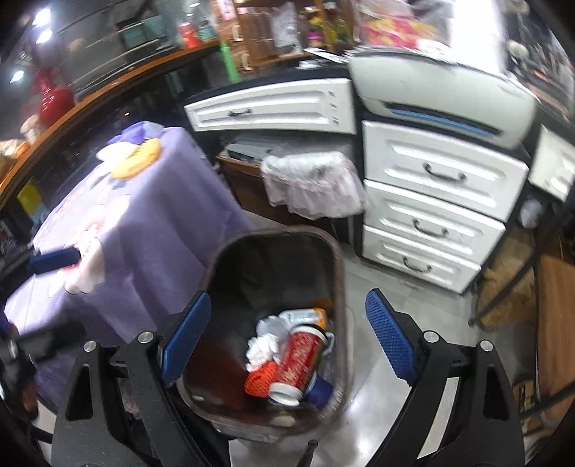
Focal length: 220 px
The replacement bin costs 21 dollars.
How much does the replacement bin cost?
The replacement bin costs 21 dollars.

If I'm looking through this camera, how far away is the dark brown bin at pixel (339, 273)? A rough figure will do.
approximately 283 millimetres

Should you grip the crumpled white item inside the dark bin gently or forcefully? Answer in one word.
Gently

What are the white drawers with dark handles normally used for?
They are normally used for storing things such as clothes or household items.

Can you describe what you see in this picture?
A dark round bin holding a few colourful items stands on a grey floor beside a flowered purple-grey cover, with white drawers behind it and blue-tipped gripper fingers in front.

